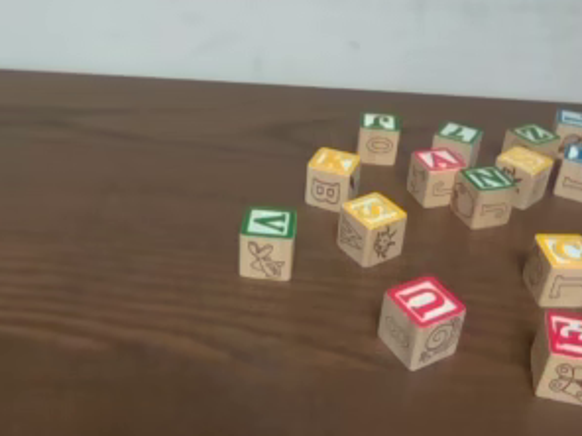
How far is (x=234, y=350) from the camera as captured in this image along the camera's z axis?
0.330m

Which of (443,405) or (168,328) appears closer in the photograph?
(443,405)

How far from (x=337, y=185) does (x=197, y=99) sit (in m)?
0.213

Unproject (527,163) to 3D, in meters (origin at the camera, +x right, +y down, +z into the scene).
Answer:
(0.164, -0.038, 0.444)

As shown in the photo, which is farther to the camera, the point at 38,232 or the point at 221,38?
the point at 221,38

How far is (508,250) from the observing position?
0.411 meters

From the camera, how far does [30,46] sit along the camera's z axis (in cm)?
61.2

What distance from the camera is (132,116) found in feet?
1.805

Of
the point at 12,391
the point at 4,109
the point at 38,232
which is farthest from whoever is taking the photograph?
the point at 4,109

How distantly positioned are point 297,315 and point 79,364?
116 mm

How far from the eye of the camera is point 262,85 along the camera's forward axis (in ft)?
2.013

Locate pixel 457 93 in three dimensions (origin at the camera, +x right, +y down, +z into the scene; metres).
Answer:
(0.160, -0.121, 0.615)

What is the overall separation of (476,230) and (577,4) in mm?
272

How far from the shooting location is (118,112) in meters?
0.553

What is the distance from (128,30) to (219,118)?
13.6 centimetres

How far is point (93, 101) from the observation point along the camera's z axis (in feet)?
1.884

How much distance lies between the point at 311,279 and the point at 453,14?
0.322 metres

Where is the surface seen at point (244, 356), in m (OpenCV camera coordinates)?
(-0.024, 0.070, 0.327)

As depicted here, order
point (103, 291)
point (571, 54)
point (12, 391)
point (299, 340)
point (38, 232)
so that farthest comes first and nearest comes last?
point (571, 54) > point (38, 232) > point (103, 291) > point (299, 340) > point (12, 391)

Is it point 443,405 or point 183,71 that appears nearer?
point 443,405

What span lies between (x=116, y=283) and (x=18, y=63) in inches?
14.22

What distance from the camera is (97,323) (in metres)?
0.342

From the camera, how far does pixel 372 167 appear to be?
1.610 feet
